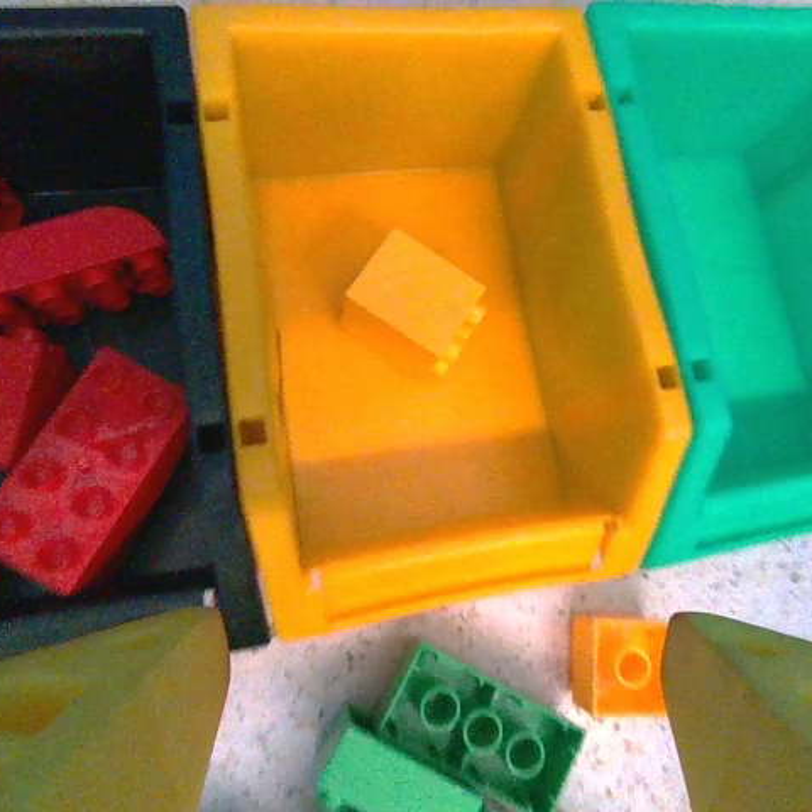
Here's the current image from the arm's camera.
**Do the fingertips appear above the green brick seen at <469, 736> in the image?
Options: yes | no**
yes

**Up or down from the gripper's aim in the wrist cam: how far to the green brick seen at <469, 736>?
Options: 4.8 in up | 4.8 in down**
4.8 in down

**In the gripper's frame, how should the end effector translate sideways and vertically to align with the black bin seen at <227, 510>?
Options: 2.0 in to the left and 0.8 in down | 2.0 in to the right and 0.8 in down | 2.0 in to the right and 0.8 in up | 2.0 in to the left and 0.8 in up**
2.0 in to the left and 0.8 in down

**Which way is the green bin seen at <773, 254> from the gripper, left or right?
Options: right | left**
right

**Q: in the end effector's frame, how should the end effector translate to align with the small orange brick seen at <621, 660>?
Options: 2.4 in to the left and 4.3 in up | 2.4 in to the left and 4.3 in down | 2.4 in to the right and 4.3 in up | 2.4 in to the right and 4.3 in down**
2.4 in to the right and 4.3 in down

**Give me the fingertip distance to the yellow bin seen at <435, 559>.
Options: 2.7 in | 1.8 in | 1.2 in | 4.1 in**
4.1 in

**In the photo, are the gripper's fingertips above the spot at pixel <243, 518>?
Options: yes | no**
no

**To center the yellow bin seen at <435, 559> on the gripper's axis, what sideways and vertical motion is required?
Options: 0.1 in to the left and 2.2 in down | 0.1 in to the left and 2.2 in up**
0.1 in to the left and 2.2 in down

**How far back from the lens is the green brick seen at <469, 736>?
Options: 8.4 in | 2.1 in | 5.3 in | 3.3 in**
8.4 in

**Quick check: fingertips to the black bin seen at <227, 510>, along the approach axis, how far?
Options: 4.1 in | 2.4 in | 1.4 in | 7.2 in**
2.4 in

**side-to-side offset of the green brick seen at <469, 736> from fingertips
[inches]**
0.3 in to the right

